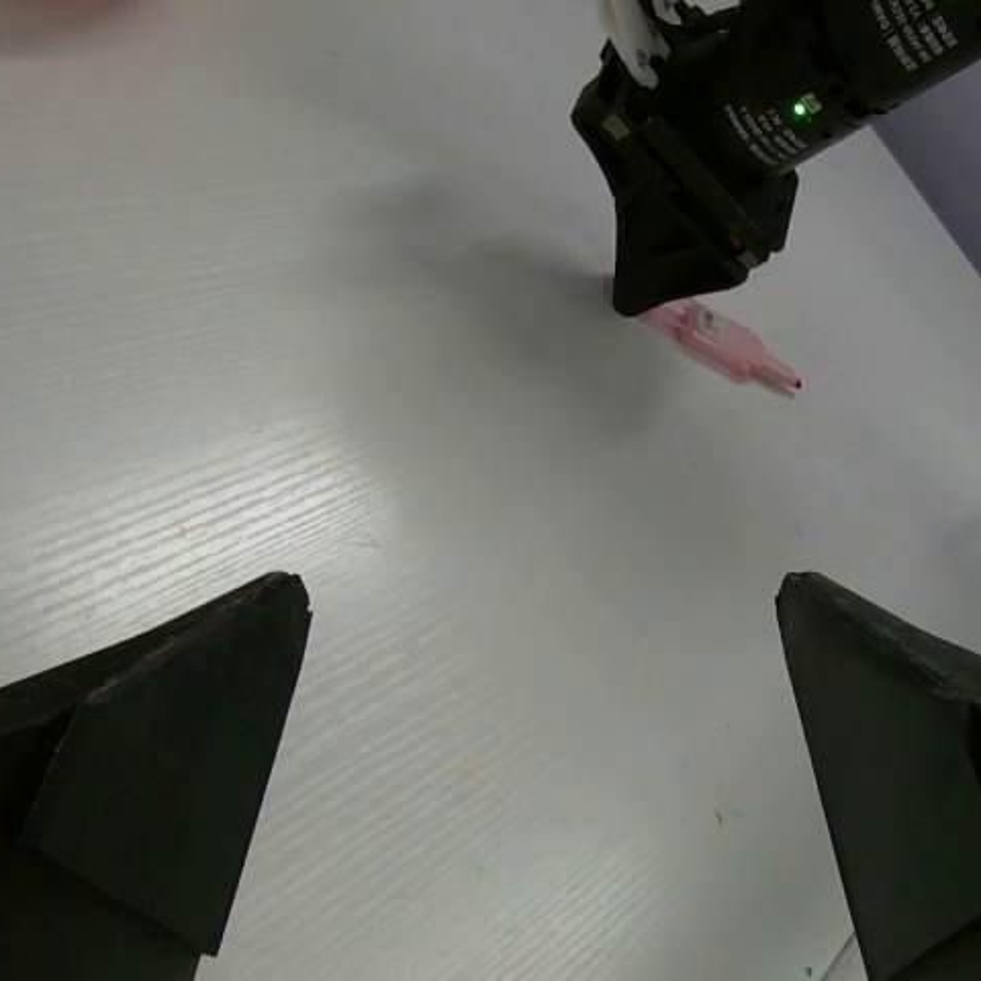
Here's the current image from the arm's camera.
Query: L/R offset to the pink-capped glue bottle @ (722, 342) from the tips, in centimetres?
Result: The side-to-side move that centers the gripper on the pink-capped glue bottle @ (722, 342) is 8.9 centimetres to the right.
Query: How far ahead of the fingertips is the pink-capped glue bottle @ (722, 342), measured along the gripper's pointing direction, in centimetres?
Result: To be level with the pink-capped glue bottle @ (722, 342), the gripper must still advance 25.9 centimetres.
